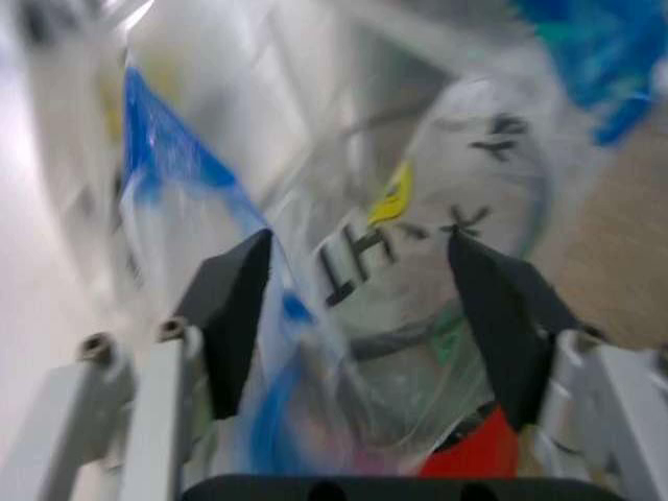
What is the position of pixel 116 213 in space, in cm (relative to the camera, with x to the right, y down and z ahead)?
(-23.9, -3.3, 37.2)

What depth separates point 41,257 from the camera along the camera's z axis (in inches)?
13.93

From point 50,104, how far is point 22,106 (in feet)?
0.07

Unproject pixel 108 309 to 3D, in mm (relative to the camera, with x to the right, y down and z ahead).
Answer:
(-272, 51, 408)

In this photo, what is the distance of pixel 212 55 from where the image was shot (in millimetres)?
433

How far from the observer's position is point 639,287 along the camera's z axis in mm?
419

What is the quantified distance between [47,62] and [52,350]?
0.743 ft

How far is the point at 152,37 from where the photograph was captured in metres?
0.39

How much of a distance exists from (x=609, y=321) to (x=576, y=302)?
0.04 metres

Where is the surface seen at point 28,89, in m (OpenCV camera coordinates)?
(-0.299, -0.122, 0.331)

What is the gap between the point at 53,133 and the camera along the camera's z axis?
345 mm

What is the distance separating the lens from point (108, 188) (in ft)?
1.19

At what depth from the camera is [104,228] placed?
37.7 centimetres

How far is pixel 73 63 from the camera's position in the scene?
35.0 centimetres

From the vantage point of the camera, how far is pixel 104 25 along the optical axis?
37.0cm

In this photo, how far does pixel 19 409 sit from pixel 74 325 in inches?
3.00

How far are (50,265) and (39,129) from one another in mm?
106

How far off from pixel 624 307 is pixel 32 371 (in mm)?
680
